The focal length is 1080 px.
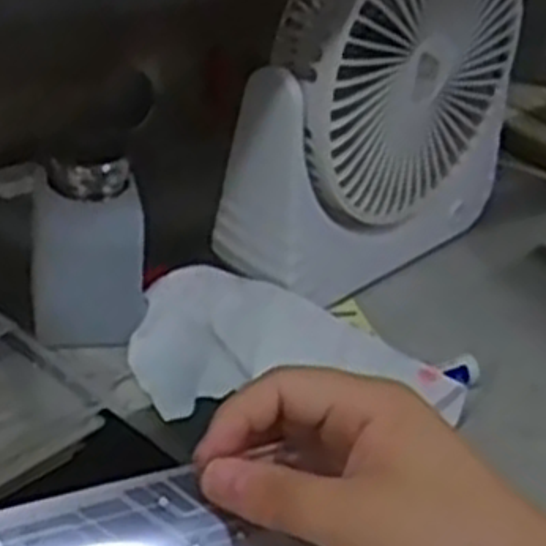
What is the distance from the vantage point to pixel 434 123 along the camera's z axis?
23.89 inches

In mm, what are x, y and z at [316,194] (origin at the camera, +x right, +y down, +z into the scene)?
(22, -40, 563)

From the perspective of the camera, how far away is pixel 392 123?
1.907 feet

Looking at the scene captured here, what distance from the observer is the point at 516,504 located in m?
0.372

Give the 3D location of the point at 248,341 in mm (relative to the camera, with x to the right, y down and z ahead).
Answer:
(-12, 35, 542)

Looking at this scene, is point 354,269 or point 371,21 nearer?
point 371,21

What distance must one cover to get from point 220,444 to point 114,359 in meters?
0.176

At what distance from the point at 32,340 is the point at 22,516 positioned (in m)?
0.193

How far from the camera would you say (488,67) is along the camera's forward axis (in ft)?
2.095

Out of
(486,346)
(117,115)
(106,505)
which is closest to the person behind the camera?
(106,505)

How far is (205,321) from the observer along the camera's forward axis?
563 mm

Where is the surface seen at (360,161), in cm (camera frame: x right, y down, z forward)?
(4.5, -5.7, 56.5)

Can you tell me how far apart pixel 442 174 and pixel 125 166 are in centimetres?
20.5

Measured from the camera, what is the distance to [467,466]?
0.375 metres

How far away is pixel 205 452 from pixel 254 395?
0.090 feet

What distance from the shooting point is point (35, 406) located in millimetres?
484

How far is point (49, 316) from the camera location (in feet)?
1.776

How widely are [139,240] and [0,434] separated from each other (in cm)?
12.0

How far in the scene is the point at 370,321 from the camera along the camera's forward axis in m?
0.610

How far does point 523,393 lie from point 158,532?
0.262 meters

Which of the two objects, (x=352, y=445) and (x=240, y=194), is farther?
(x=240, y=194)

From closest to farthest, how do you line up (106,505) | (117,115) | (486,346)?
(106,505) < (117,115) < (486,346)

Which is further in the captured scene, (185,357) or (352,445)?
(185,357)
